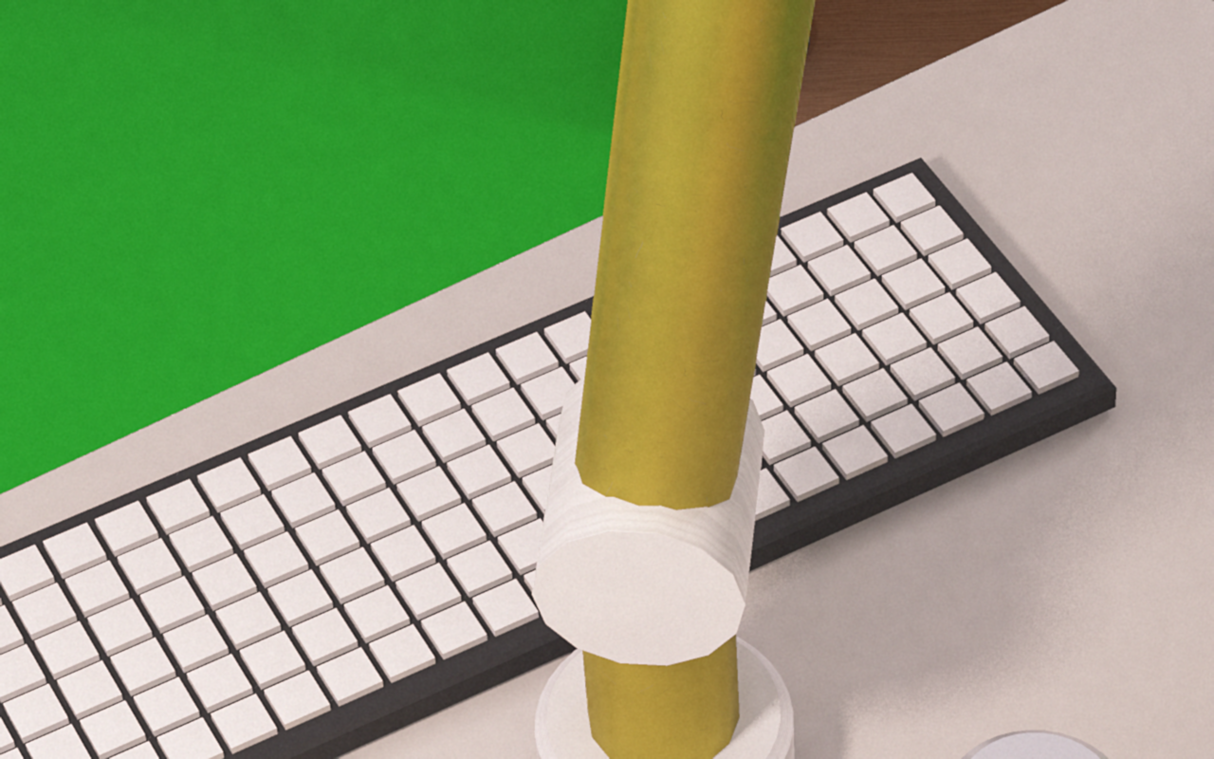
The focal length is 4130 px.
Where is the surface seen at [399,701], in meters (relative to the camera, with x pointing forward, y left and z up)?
(1.338, 0.067, -0.104)

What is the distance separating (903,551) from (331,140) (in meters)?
1.286

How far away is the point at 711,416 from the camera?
45.85 inches

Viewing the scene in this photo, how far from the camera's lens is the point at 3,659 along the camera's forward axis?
4.440 ft

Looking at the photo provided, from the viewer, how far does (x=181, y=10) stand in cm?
271.5

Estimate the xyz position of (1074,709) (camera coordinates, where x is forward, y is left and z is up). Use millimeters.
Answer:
(1339, -151, -107)

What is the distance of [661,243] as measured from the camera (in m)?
1.110

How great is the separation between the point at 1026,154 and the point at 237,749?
38.5 centimetres

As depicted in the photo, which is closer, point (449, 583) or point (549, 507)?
point (549, 507)

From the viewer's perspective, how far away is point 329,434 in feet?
4.634

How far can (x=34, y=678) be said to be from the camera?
4.421 feet

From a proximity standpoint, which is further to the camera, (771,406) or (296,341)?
(296,341)

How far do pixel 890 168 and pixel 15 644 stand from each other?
0.371m

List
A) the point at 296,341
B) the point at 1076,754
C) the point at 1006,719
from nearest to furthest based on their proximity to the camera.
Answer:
the point at 1076,754 < the point at 1006,719 < the point at 296,341

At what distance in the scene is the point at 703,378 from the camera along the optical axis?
1149 millimetres

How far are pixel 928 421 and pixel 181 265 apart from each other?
1214mm

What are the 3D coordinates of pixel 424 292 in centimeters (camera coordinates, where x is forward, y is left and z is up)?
(253.3, 11.2, 5.3)

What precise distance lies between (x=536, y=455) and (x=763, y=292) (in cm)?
27.2

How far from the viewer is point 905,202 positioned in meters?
1.473

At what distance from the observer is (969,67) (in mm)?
1541

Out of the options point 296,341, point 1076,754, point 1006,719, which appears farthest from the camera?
point 296,341

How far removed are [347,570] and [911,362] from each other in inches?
8.23

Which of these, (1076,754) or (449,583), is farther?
(449,583)
